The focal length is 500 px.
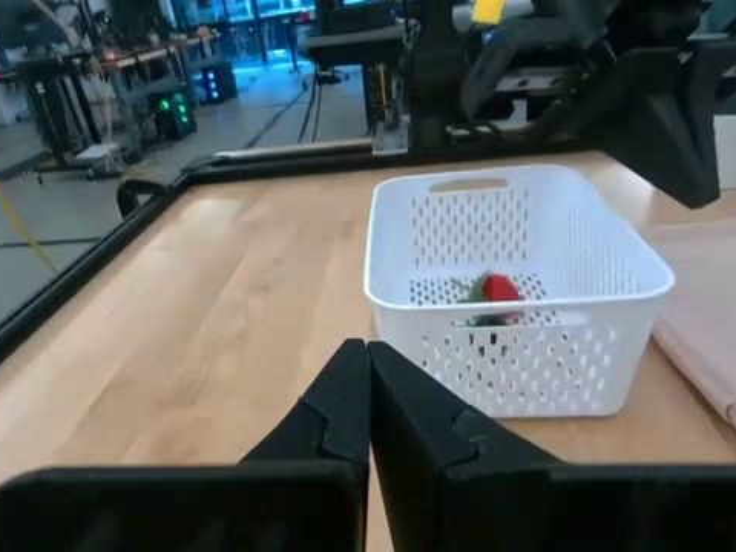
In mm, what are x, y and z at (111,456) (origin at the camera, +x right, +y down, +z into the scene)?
(-152, 106, 279)

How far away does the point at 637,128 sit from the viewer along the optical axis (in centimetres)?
26.2

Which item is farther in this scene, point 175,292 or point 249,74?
point 249,74

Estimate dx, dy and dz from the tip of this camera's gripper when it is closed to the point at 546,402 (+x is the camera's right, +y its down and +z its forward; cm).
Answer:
(9.1, 4.5, 15.4)

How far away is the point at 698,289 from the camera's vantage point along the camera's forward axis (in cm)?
36.4

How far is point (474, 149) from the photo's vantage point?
2.189 ft

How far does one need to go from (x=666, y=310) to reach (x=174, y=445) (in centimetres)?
32.8

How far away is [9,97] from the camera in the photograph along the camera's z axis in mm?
4378

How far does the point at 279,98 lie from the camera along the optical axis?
4.133 metres

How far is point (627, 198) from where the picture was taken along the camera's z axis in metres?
0.521

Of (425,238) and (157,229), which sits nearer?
(425,238)

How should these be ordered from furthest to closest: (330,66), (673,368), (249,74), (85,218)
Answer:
(249,74) → (85,218) → (330,66) → (673,368)

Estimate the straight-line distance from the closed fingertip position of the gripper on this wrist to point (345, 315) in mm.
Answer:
275

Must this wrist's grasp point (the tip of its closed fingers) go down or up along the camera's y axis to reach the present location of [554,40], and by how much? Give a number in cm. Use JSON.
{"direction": "up", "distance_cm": 13.3}

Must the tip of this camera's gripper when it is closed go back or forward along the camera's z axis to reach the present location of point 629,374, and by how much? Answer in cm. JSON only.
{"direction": "forward", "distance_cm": 14.2}

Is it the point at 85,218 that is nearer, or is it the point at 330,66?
the point at 330,66

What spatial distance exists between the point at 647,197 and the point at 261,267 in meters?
0.390

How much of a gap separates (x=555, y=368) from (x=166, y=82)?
4.131 metres

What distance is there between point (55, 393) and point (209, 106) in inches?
185.27

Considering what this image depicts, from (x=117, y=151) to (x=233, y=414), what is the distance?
12.500 feet

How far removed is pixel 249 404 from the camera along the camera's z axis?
0.308 m

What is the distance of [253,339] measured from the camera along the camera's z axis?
1.205 ft

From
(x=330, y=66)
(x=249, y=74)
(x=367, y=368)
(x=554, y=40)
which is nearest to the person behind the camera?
(x=367, y=368)

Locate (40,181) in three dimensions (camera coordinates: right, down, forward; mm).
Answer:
(-2522, -728, 3608)

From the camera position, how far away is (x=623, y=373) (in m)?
0.250

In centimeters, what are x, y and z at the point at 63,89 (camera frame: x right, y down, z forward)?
(-222.1, -136.2, 343.3)

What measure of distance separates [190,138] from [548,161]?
3.598m
